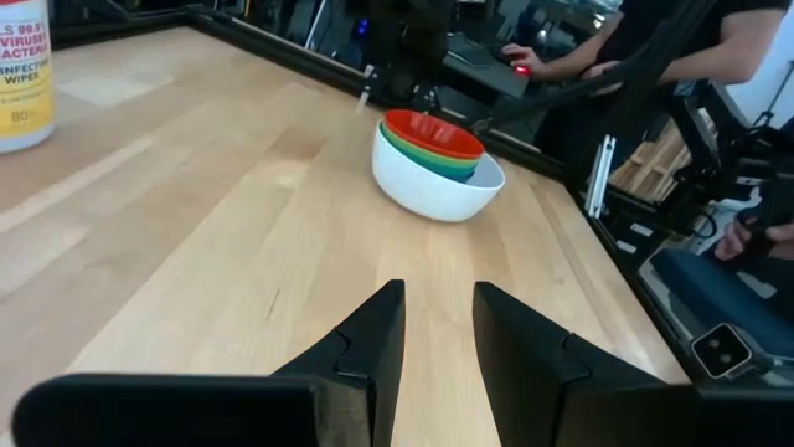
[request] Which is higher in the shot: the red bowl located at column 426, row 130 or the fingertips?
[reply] the red bowl located at column 426, row 130
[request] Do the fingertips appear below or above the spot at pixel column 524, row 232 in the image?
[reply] below
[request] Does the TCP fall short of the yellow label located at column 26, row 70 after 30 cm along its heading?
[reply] no
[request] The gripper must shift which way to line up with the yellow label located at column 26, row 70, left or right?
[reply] left
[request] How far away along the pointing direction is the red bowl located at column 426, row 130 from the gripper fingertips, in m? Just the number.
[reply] 0.391
